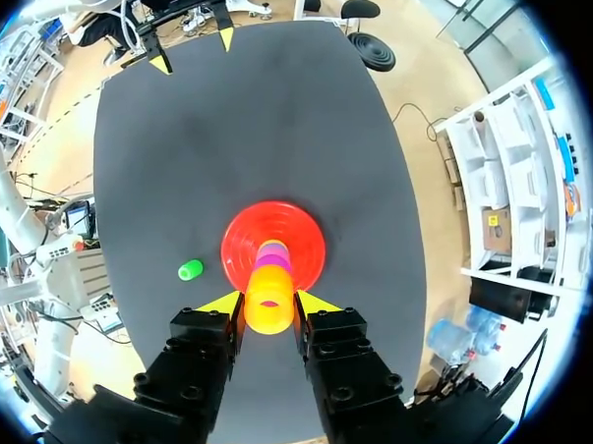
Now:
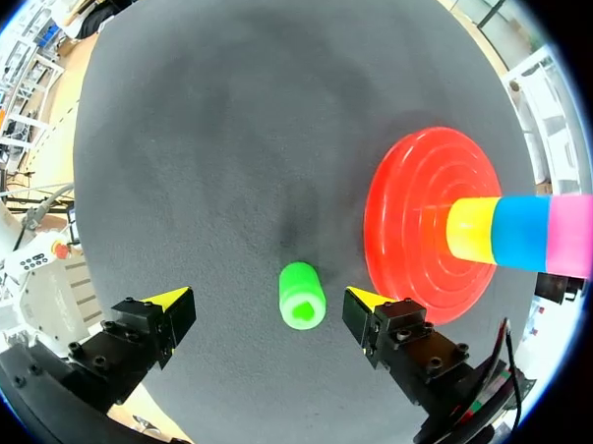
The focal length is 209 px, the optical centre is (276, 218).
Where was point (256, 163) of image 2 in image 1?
[184, 217]
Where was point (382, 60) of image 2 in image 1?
[252, 157]
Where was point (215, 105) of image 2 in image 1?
[170, 187]
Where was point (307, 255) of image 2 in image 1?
[200, 256]
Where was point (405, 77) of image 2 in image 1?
[264, 167]
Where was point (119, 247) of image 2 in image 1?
[127, 246]
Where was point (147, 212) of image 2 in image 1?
[141, 232]
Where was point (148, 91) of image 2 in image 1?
[140, 169]
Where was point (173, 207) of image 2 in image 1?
[153, 231]
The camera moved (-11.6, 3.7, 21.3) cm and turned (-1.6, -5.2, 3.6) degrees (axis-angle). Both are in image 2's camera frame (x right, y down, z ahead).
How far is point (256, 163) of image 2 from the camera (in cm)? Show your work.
Same point in image 1: (184, 217)
Lens distortion: too large to triangulate
Depth by eye ≈ 14.5 cm
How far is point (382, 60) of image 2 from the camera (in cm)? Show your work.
Same point in image 1: (252, 157)
Lens distortion: too large to triangulate
Depth by eye ≈ 13.5 cm
